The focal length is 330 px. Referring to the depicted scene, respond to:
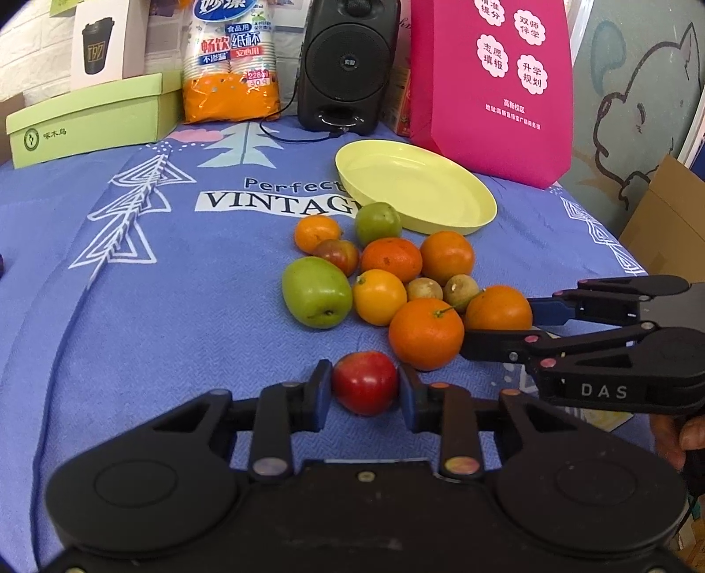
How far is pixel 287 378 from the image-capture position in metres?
0.163

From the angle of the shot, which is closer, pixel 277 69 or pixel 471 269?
pixel 471 269

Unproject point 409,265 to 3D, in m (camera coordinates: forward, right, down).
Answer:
(0.216, 0.030, -0.017)

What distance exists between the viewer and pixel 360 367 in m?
0.143

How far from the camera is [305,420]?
10.1 cm

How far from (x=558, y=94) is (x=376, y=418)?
1.917ft

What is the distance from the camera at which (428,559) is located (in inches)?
1.48

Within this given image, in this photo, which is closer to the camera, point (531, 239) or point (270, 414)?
point (270, 414)

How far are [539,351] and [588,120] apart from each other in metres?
0.865

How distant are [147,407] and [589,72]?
0.981 metres

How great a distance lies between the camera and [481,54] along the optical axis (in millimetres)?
360

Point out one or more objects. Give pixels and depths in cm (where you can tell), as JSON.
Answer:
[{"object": "black speaker", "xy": [346, 66], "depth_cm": 37.3}, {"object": "empty yellow plate", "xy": [440, 184], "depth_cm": 38.6}, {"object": "green box", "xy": [93, 119]}, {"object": "red fruit", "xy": [365, 382], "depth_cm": 13.9}, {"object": "pink bag", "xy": [490, 84], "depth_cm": 38.2}, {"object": "blue cloth", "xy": [176, 287], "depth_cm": 18.9}]

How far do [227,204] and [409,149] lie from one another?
9.98 inches

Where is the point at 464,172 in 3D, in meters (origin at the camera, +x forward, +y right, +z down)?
(0.390, 0.129, -0.152)

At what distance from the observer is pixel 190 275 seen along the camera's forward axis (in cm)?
19.9

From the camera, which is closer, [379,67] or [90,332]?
[90,332]

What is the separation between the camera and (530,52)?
386mm

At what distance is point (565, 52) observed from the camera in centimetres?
38.9
